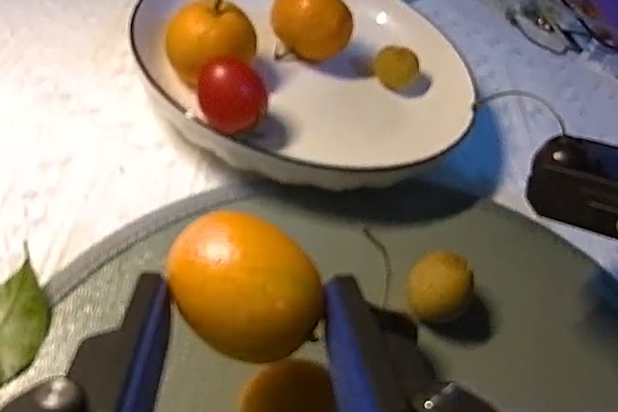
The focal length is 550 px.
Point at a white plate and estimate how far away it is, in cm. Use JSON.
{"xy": [338, 132], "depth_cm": 26.0}
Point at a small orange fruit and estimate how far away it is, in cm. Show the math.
Position in the image: (244, 286)
Endpoints: (186, 228), (303, 345)
Size in the image = √((303 - 186)² + (345 - 228)²) = 165 px
Actual size ≈ 3.6 cm
Depth = focal length · actual size / size in the image = 550 · 3.6 / 165 = 12.0 cm
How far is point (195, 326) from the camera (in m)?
0.116
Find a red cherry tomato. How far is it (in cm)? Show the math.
Position in the image: (229, 88)
Endpoints: (199, 103), (265, 87)
Size in the image = √((265 - 199)² + (103 - 87)²) = 68 px
Actual size ≈ 2.9 cm
Depth = focal length · actual size / size in the image = 550 · 2.9 / 68 = 23.5 cm
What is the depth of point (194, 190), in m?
0.225
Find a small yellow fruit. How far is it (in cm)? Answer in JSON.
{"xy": [438, 286], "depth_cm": 18.2}
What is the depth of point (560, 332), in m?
0.199
